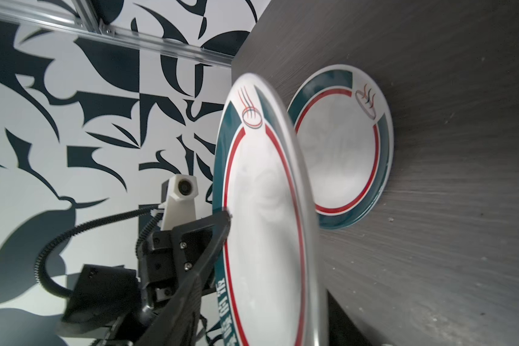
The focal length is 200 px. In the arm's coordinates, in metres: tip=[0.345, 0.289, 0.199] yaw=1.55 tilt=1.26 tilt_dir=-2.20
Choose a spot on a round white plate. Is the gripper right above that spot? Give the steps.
Round white plate: at (339, 113)
Going straight down, the gripper lands at: (462, 243)
Error right in the image ≈ -0.107 m
Error up in the image ≈ 0.134 m
Image right, in the arm's axes = (cos(yaw), sin(yaw)) = (cos(1.55), sin(1.55)) = (0.021, 1.000)
Image up, in the arm's axes = (-sin(yaw), cos(yaw)) = (-1.000, 0.021)
Move = error right * image right + error up * image up = -0.107 * (0.021, 1.000) + 0.134 * (-1.000, 0.021) = (-0.136, -0.104) m
Goal = tip + move = (0.345, 0.289) + (-0.136, -0.104) = (0.209, 0.185) m
Distance to move = sqrt((-0.136)^2 + (-0.104)^2) = 0.171 m
Lined up (within 0.02 m)? 0.171 >= 0.02, so no
